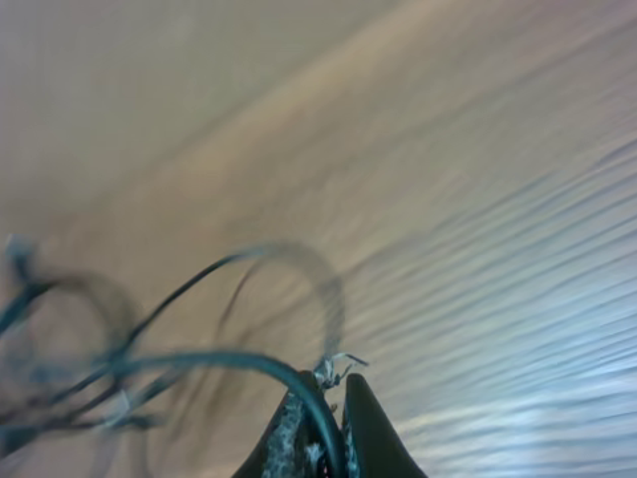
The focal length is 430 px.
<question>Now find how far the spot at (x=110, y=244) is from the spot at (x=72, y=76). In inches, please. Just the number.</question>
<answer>7.8</answer>
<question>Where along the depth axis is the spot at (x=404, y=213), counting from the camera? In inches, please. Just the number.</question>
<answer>12.4</answer>
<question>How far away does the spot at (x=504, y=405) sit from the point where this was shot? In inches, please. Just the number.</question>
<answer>8.9</answer>
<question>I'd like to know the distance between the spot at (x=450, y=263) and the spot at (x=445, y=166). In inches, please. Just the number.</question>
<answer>3.0</answer>
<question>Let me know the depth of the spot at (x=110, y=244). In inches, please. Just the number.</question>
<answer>21.5</answer>
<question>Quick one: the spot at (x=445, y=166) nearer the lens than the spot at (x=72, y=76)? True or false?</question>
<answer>true</answer>
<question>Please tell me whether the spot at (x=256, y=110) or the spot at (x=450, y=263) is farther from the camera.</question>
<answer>spot at (x=256, y=110)</answer>
